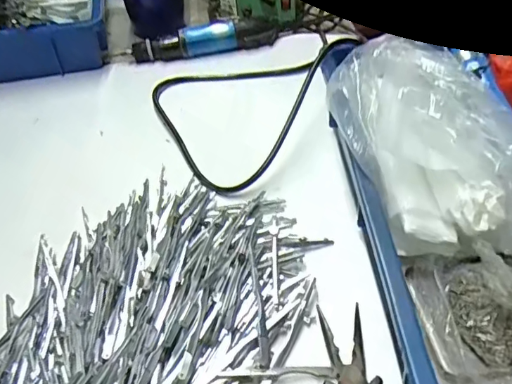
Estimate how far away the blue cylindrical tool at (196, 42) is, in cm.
65.6
